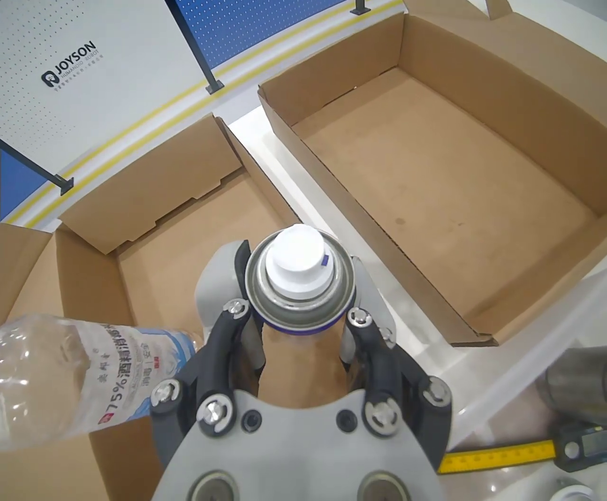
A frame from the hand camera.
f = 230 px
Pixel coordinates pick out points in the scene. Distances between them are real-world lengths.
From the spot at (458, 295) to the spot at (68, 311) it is 35.3 cm.
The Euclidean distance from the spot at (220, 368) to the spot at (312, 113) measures 32.8 cm.
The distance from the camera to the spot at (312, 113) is 30.0 cm.
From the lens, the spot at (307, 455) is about 5.2 cm away.
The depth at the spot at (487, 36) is 22.4 cm.
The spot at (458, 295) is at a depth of 19.6 cm.
